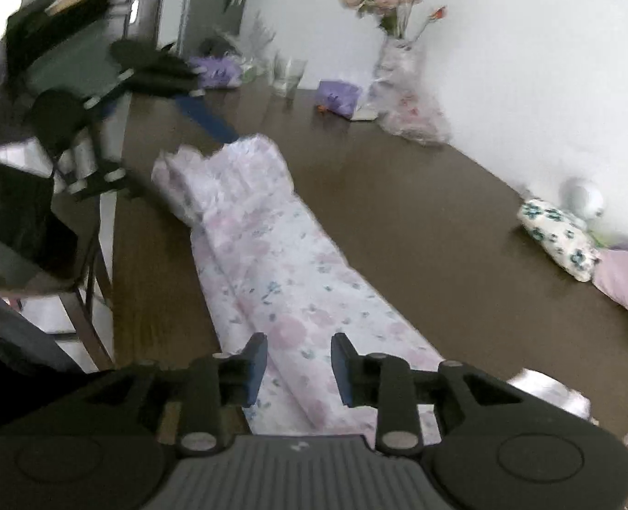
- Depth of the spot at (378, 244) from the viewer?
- about 36.5 cm
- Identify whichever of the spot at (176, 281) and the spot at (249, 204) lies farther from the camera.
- the spot at (249, 204)
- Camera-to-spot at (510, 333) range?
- about 30.1 cm
